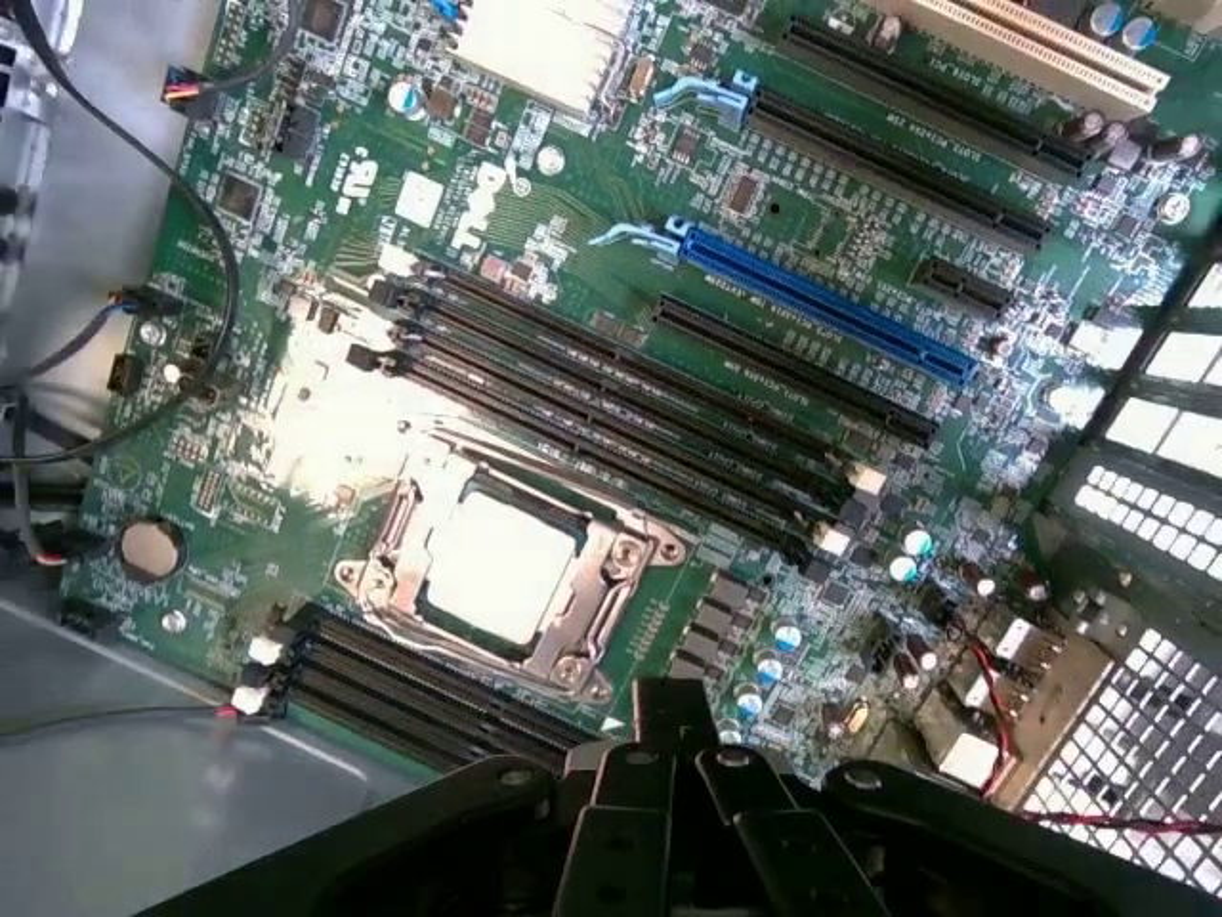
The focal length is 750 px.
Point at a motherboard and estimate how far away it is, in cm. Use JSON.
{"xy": [680, 339], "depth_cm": 22.6}
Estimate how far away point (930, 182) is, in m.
0.200
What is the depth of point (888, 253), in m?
0.214
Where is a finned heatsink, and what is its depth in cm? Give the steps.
Location: (558, 48)
Edges: (459, 58), (621, 58)
Span in the image = 621 - 459 = 162 px
Real span ≈ 4.5 cm
Depth = focal length × real span / span in the image = 750 × 4.5 / 162 = 20.8 cm
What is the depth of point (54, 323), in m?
0.260
